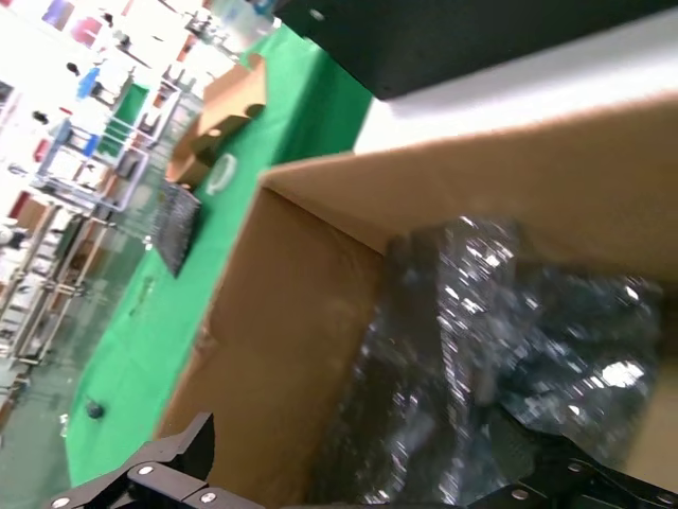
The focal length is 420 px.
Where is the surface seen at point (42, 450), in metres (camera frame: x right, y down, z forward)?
(-3.051, 2.051, 4.275)

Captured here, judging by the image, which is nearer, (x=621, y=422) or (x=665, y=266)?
(x=665, y=266)

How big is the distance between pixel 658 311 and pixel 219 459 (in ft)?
0.85

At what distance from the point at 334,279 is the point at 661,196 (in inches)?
8.21

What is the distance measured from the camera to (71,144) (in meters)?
6.26

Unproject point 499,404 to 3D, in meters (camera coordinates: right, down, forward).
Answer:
(0.091, 0.085, 0.231)

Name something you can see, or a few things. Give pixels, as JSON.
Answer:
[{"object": "crinkly grey-silver bag", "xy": [498, 349]}]

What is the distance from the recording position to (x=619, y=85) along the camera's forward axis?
0.29 m

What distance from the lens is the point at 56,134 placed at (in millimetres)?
6154

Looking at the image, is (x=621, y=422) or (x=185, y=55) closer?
(x=621, y=422)

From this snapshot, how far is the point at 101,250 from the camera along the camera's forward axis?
249.61 inches

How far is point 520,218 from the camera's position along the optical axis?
18.5 cm

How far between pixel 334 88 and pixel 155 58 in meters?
7.53

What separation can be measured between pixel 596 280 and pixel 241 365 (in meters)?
0.21

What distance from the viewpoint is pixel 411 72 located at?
43.4cm

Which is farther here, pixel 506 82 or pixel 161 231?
pixel 161 231

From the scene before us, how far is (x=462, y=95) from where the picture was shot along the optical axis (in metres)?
0.41

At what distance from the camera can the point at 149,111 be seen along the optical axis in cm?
662.1
